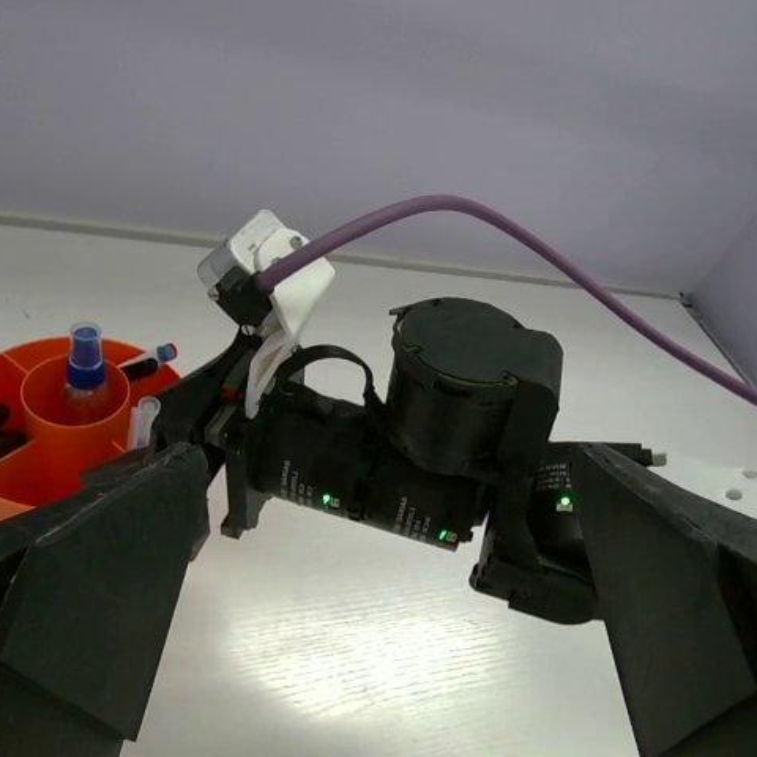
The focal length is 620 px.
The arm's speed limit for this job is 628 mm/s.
Quick one: is the cup at pixel (13, 481) leftward of the tool tip? -> Yes
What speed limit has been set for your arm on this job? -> The arm's speed limit is 628 mm/s.
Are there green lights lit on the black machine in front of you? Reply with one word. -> Yes
find the forward offset of the cup at pixel (13, 481) from the fingertips along the gripper's axis
I need it in inches. Roughly is fine. Reply in plain English. -> Approximately 4 in.
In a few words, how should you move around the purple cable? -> Slowly, without snagging or pulling it
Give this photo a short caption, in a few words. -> Black robot arm over a white table
